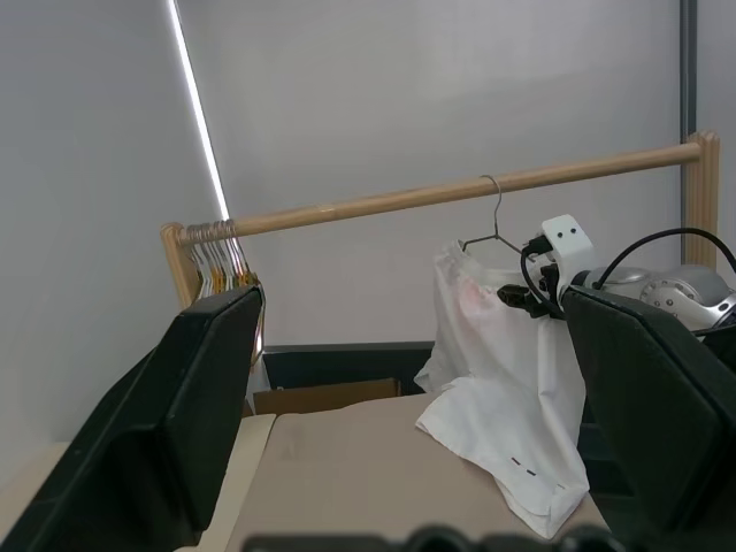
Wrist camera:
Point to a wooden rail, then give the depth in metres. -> x=403, y=198, 0.760 m
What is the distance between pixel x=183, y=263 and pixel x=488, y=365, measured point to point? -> Roughly 0.510 m.
